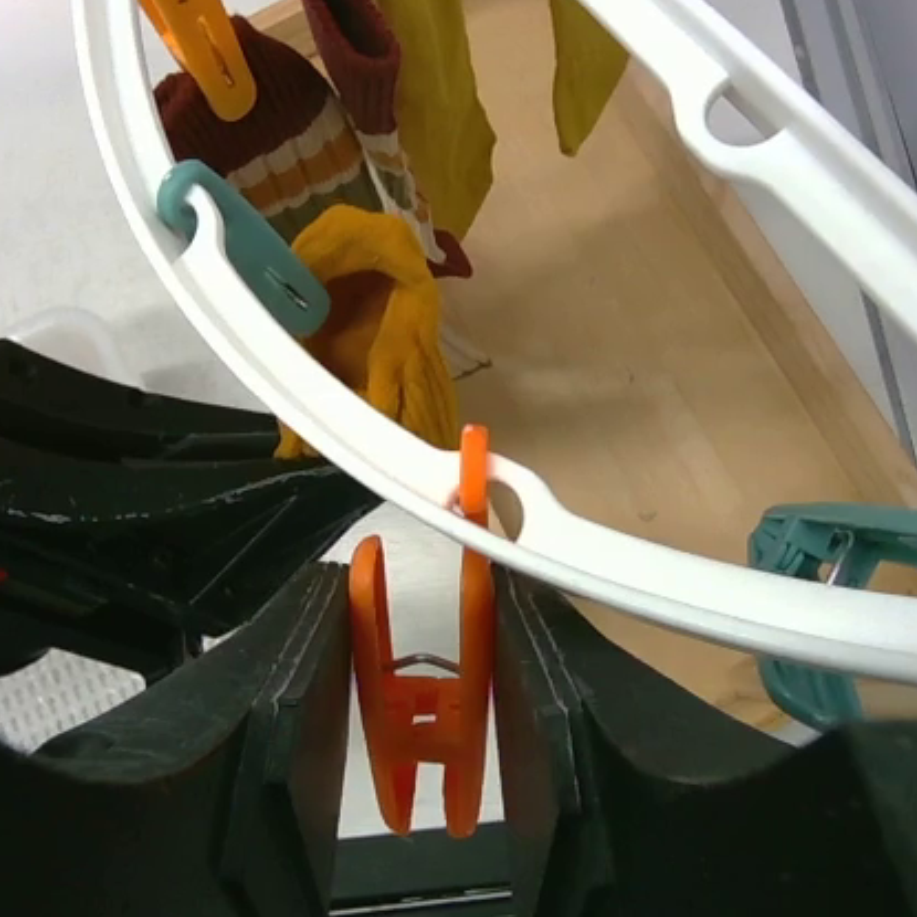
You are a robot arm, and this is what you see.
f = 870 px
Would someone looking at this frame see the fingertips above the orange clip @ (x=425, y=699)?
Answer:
yes
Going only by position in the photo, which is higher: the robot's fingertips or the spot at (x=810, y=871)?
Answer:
the robot's fingertips
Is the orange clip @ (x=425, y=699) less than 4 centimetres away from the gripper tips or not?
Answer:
yes
